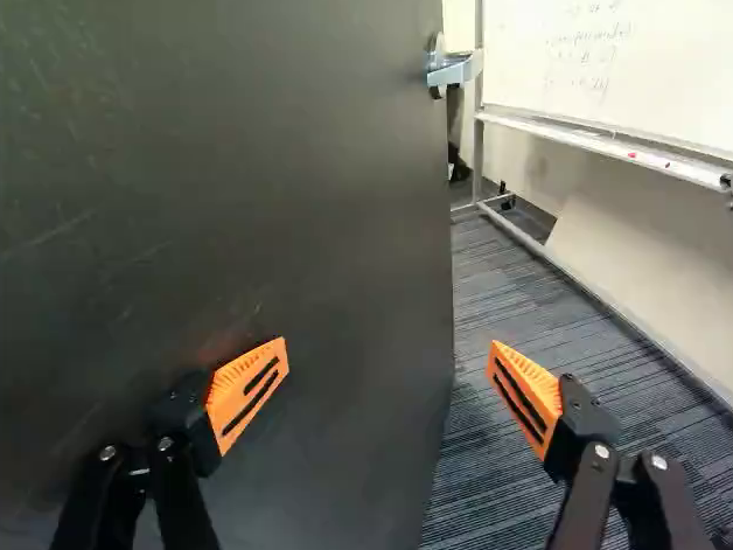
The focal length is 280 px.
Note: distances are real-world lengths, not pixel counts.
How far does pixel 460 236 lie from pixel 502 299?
66.1 centimetres

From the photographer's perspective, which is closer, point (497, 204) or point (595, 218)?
point (595, 218)

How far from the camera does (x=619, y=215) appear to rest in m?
1.066

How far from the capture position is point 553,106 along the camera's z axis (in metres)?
1.108

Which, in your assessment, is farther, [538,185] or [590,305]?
[538,185]

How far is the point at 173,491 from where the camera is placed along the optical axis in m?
0.087

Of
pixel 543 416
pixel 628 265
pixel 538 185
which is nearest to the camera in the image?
pixel 543 416

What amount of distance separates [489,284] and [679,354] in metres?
0.756

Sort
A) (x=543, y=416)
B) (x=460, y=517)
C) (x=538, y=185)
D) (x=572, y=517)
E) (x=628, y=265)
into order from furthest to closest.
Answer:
(x=538, y=185) > (x=628, y=265) > (x=460, y=517) > (x=543, y=416) > (x=572, y=517)

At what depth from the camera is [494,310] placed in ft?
4.353

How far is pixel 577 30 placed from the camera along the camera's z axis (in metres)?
0.925

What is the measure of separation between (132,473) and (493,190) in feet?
8.292

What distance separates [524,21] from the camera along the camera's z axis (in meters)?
1.147

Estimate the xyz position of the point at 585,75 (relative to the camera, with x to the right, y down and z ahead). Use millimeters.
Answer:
(749, -684, 937)

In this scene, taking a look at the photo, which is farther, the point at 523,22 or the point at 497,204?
the point at 497,204

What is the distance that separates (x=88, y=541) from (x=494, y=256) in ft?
5.902

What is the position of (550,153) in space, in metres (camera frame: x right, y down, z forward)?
(1.050, -0.694, 1.575)

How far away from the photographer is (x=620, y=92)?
2.739 feet

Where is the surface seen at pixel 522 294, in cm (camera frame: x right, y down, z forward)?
(78.3, 10.1, 136.6)

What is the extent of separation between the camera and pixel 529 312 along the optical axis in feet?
4.167

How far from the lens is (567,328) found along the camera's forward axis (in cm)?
115.9

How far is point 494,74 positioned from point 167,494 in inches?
74.74

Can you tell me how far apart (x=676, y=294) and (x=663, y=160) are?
47.7 cm
